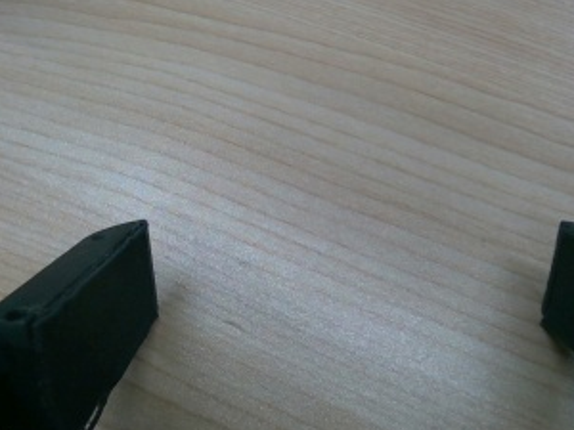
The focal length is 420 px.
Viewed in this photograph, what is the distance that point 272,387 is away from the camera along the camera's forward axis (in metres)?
0.092

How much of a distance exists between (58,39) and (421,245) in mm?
136

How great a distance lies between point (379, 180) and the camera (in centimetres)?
11.2

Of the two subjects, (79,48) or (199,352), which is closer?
(199,352)

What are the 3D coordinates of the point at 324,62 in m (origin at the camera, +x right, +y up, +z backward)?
(0.012, 0.049, -0.133)

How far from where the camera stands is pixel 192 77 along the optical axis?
5.24 inches

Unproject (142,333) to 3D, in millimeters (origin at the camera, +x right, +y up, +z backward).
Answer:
(-28, -24, -84)

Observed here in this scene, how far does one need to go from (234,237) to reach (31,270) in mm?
51

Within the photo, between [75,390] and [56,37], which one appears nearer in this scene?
[75,390]

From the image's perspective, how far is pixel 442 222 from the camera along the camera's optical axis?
10.6 cm

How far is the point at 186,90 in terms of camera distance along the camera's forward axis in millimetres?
130

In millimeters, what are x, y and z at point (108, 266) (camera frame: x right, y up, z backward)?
(-29, -8, -70)

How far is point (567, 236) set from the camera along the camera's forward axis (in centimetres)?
7.4

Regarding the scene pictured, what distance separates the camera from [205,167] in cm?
11.8

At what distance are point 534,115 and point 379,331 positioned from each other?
0.081 m

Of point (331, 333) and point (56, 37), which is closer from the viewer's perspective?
point (331, 333)

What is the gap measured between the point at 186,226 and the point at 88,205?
0.028 m

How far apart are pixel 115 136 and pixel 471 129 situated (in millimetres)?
104

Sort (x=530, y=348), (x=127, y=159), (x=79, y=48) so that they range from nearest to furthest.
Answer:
1. (x=530, y=348)
2. (x=127, y=159)
3. (x=79, y=48)

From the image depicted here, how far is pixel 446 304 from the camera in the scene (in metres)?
0.097

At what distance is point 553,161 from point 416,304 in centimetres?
5.9

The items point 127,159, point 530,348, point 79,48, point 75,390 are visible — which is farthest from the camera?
point 79,48

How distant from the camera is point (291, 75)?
0.430 feet
